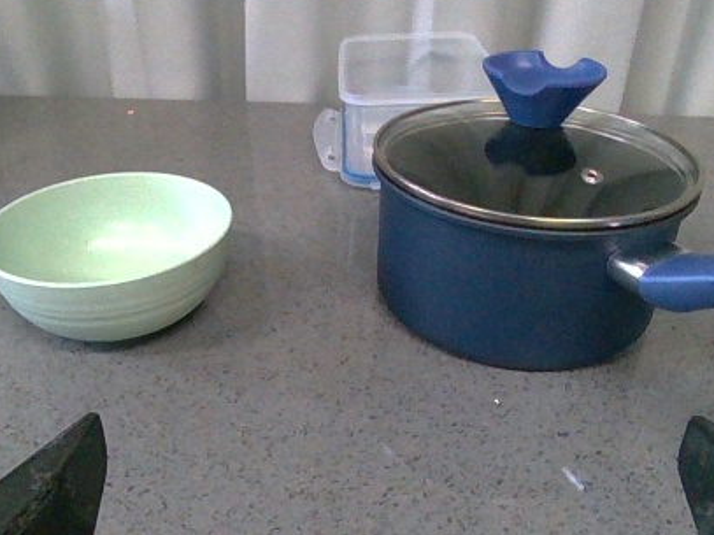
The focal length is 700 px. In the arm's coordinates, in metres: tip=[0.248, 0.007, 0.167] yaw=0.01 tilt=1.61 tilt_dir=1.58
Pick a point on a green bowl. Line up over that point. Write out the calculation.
Green bowl: pixel (106, 256)
Spot straight below the gripper: below the image
Error right in the image ≈ -0.147 m
Error up in the image ≈ 0.311 m
Image right, in the arm's axes = (cos(yaw), sin(yaw)) = (cos(0.01), sin(0.01)) = (1.000, 0.010)
Image up, in the arm's axes = (-sin(yaw), cos(yaw)) = (-0.010, 1.000)
Move = error right * image right + error up * image up = -0.147 * (1.000, 0.010) + 0.311 * (-0.010, 1.000) = (-0.150, 0.310) m
New position = tip + move = (0.248, 0.007) + (-0.150, 0.310) = (0.098, 0.317) m
Distance to move = sqrt((-0.150)^2 + 0.310^2) = 0.344 m
Already lined up (within 0.02 m)? 0.344 >= 0.02, so no
